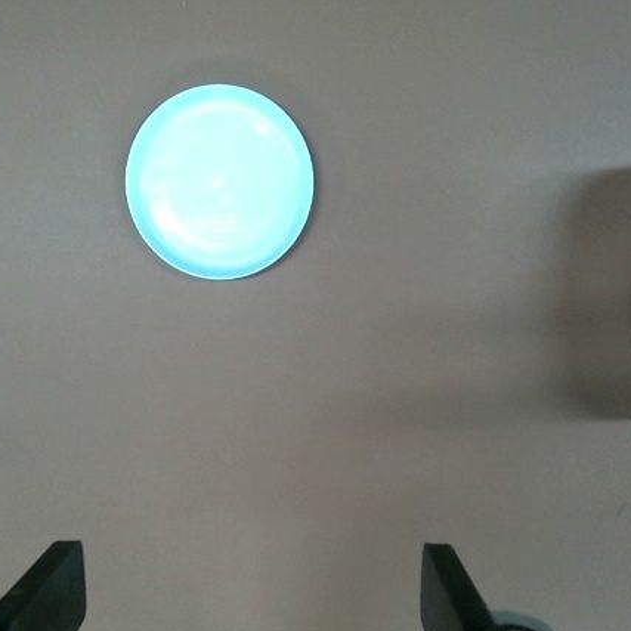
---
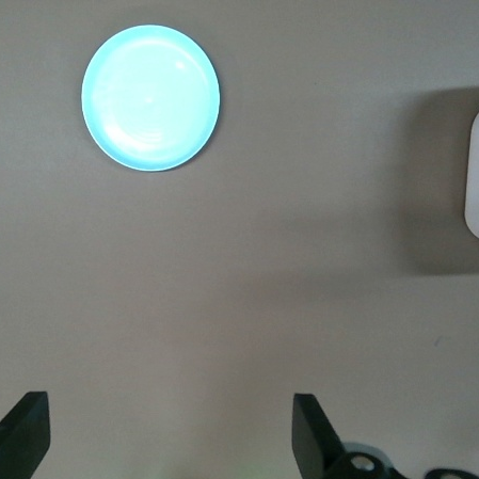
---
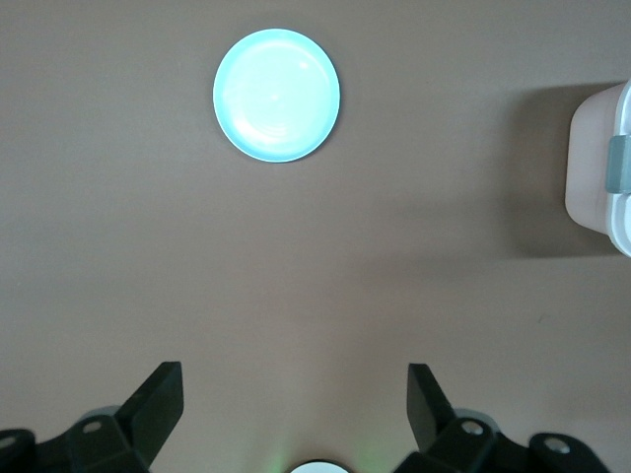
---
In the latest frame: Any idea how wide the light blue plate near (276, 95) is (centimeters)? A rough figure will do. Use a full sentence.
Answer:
Measured across, the light blue plate near (276, 95) comes to 19 centimetres.
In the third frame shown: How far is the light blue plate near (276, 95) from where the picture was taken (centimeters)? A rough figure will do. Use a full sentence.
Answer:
The camera sees the light blue plate near (276, 95) at a depth of 56 centimetres.
